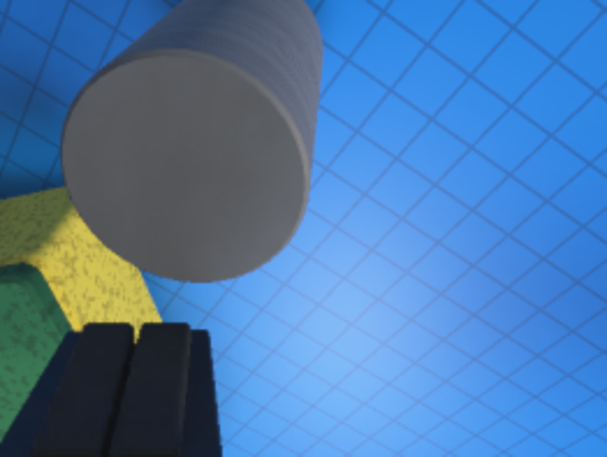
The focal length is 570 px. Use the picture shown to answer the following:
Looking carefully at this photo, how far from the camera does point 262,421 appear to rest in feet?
0.550

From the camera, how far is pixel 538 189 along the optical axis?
0.125 m

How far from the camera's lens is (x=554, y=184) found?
4.91 inches

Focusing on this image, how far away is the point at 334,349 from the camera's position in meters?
0.151

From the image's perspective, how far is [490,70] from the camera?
0.113m

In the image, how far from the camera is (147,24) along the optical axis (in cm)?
11.1

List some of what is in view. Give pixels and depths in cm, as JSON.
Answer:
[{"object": "cylinder", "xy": [202, 133], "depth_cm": 6.3}]
